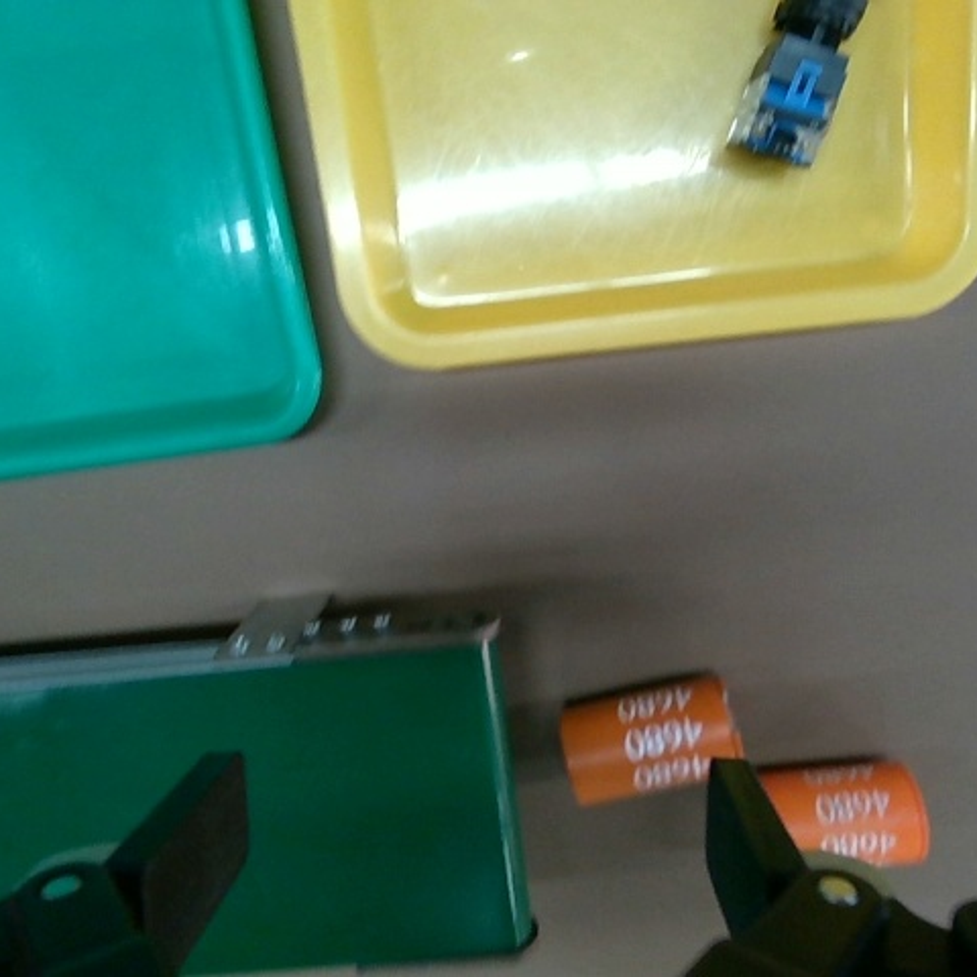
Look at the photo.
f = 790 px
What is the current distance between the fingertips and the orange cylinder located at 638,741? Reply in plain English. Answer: The Euclidean distance from the gripper fingertips to the orange cylinder located at 638,741 is 20.7 centimetres.
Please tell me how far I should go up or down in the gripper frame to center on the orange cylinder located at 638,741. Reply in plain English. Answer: The up/down offset of the orange cylinder located at 638,741 from the tool axis, in the gripper's own frame, is 7.5 centimetres down.
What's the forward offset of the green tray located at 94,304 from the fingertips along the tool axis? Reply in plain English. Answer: Depth-wise, along the approach, the green tray located at 94,304 lies in front of the fingers by 19.6 centimetres.
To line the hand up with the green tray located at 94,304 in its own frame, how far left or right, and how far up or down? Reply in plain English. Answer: To center the green tray located at 94,304 on the tool axis, the gripper moves 18.1 centimetres to the left and 12.0 centimetres up.
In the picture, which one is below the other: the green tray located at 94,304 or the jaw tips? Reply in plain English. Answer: The jaw tips appear below the green tray located at 94,304 in the picture.
